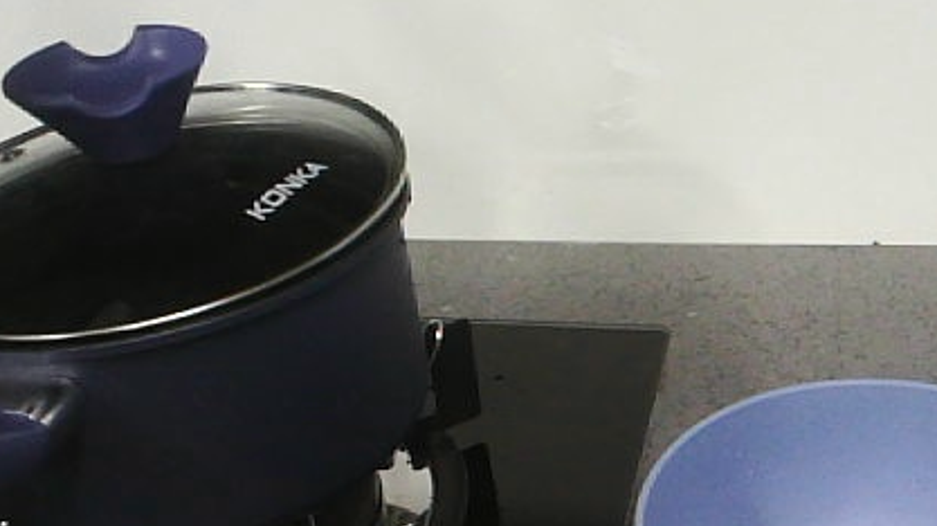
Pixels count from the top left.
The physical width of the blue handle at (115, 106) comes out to 3.4cm.
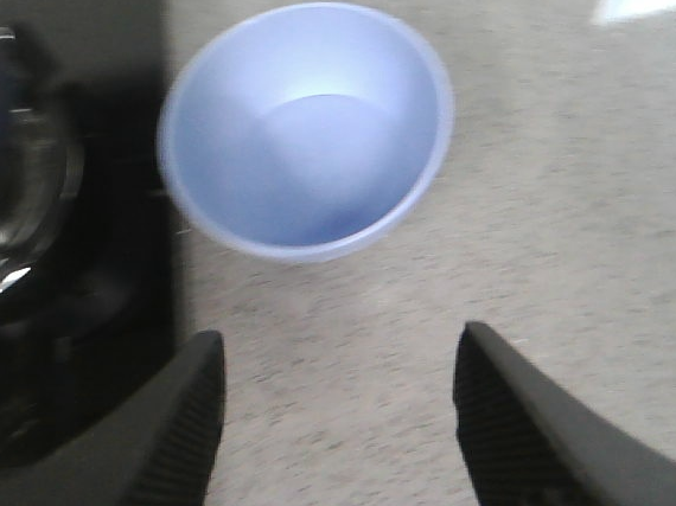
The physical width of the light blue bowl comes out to 15.3cm.
